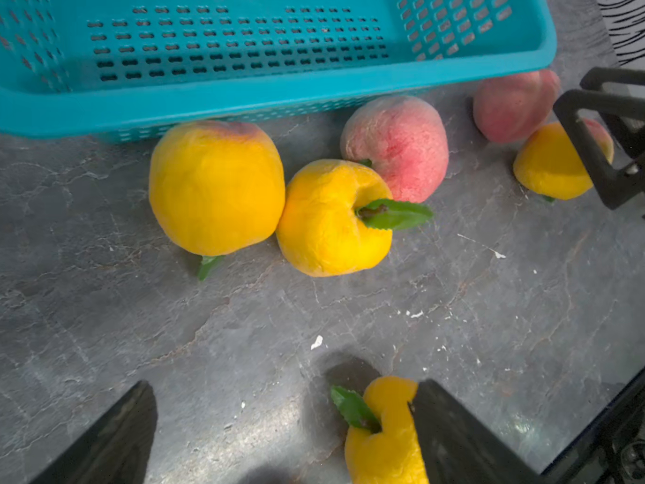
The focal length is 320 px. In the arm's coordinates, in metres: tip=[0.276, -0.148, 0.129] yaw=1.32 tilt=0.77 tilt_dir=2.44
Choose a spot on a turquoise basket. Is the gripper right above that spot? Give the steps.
Turquoise basket: at (63, 34)
Where the gripper would land: (209, 338)
Offset right in the picture: about -0.101 m
Offset up in the picture: about 0.175 m
Picture right, in the arm's axes = (cos(yaw), sin(yaw)) = (cos(1.32), sin(1.32)) = (0.248, 0.969)
Picture up, in the arm's axes = (-sin(yaw), cos(yaw)) = (-0.969, 0.248)
Move = offset right * picture right + offset up * picture up = -0.101 * (0.248, 0.969) + 0.175 * (-0.969, 0.248) = (-0.195, -0.054) m
New position = tip + move = (0.276, -0.148) + (-0.195, -0.054) = (0.081, -0.202) m
Distance to move = sqrt((-0.195)^2 + (-0.054)^2) = 0.202 m
Lined up (within 0.02 m)? 0.202 >= 0.02, so no
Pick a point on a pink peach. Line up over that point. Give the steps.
Pink peach: at (394, 133)
Where the gripper would land: (209, 338)
Offset right in the picture: about 0.104 m
Offset up in the picture: about 0.123 m
Picture right, in the arm's axes = (cos(yaw), sin(yaw)) = (cos(1.32), sin(1.32)) = (0.248, 0.969)
Picture up, in the arm's axes = (-sin(yaw), cos(yaw)) = (-0.969, 0.248)
Move = offset right * picture right + offset up * picture up = 0.104 * (0.248, 0.969) + 0.123 * (-0.969, 0.248) = (-0.093, 0.131) m
New position = tip + move = (0.276, -0.148) + (-0.093, 0.131) = (0.183, -0.017) m
Distance to move = sqrt((-0.093)^2 + 0.131^2) = 0.161 m
Lined up before the move (within 0.02 m)? 0.161 >= 0.02, so no
